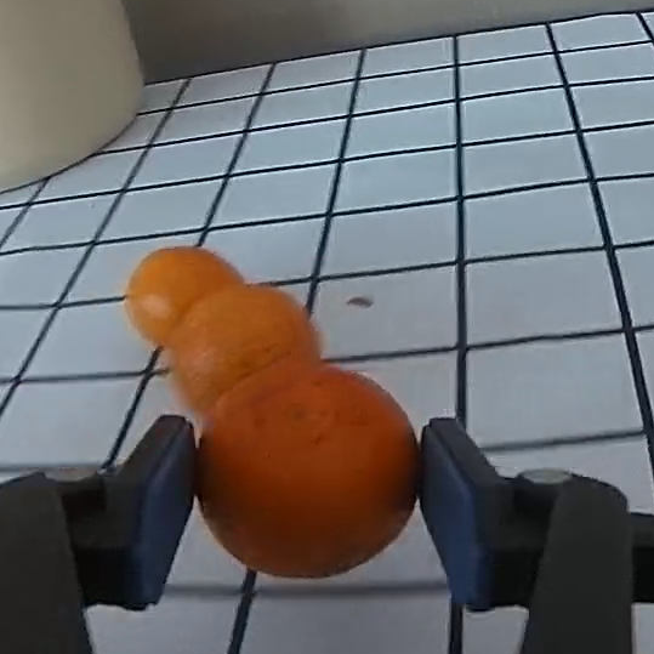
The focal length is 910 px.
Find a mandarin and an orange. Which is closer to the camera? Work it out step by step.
Mandarin: pixel (239, 328), depth ≈ 22.2 cm
Orange: pixel (306, 464), depth ≈ 12.5 cm
Depths: 12.5 < 22.2
Closer: orange
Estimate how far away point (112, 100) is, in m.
0.42
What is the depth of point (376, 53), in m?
0.45
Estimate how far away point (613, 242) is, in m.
0.27
